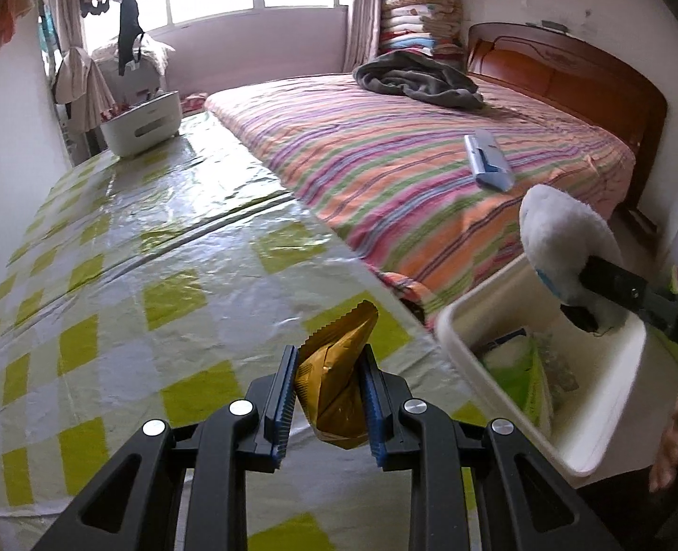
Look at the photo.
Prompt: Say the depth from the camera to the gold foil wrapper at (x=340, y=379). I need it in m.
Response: About 0.10 m.

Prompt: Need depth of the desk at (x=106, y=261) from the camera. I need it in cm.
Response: About 26 cm.

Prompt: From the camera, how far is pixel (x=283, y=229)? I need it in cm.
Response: About 28 cm.

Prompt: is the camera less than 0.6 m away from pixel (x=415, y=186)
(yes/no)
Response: Yes.

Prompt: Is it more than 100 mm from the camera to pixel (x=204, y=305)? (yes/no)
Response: Yes.

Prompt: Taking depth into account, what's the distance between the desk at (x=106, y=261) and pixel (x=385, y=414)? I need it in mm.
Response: About 340 mm.

